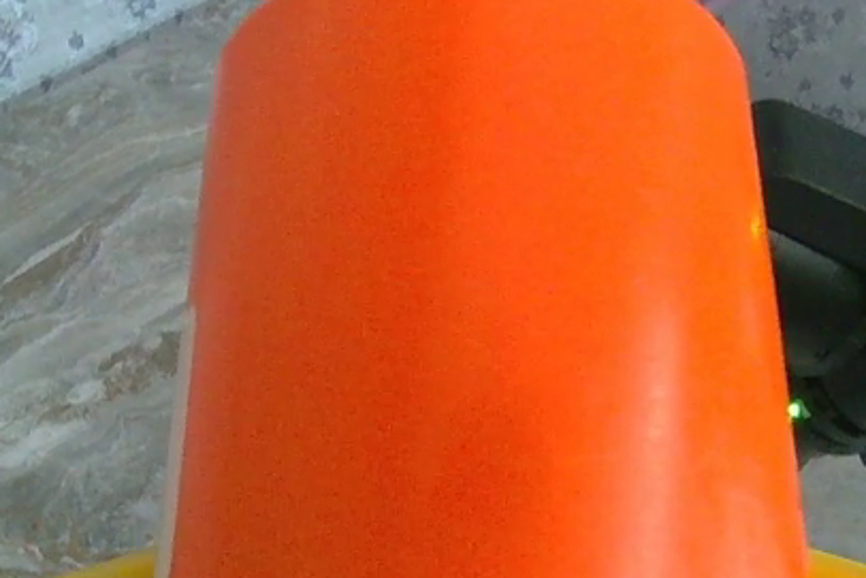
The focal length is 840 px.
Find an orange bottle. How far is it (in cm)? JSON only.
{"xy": [487, 536], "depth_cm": 5.1}
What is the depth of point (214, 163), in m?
0.07
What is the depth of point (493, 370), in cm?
5.5
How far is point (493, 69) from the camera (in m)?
0.06
